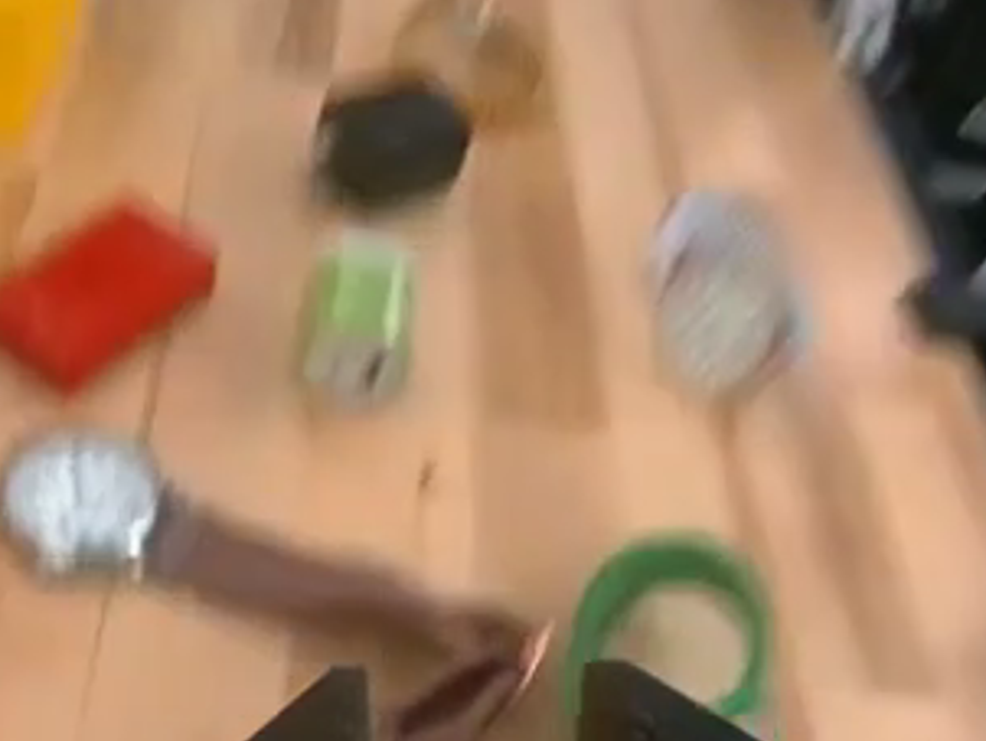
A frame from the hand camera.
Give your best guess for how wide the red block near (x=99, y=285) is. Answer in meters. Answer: That'd be about 0.039 meters.
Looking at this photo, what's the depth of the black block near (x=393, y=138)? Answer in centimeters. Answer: Looks like 32.4 centimeters.
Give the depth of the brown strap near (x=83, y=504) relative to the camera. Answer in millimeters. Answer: 253 millimeters from the camera.
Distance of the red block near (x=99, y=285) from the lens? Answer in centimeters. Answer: 28.2 centimeters from the camera.
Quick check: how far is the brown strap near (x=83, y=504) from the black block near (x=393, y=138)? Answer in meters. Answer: roughly 0.154 meters
